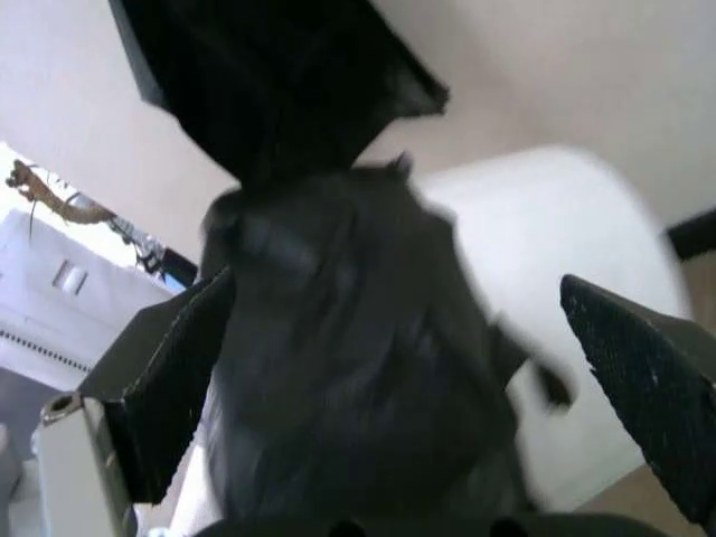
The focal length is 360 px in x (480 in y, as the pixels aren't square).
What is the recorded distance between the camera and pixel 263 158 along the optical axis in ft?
1.434

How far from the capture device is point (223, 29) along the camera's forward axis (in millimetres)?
367

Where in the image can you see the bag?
(336, 337)

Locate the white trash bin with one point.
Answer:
[582,257]

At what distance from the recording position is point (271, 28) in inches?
14.51
